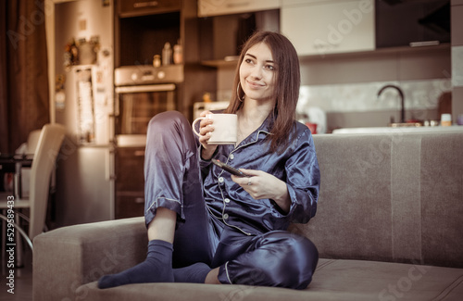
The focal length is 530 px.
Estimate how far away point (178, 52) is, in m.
4.95
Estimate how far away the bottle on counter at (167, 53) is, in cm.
505.9
